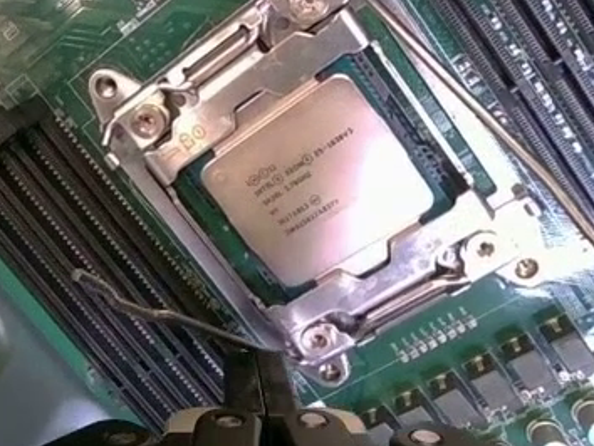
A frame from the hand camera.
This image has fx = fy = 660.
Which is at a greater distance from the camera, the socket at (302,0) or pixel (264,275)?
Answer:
Pixel (264,275)
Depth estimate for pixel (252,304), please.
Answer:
6.8 in
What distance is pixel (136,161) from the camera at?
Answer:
6.3 in
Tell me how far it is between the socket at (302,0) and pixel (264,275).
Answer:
2.7 in
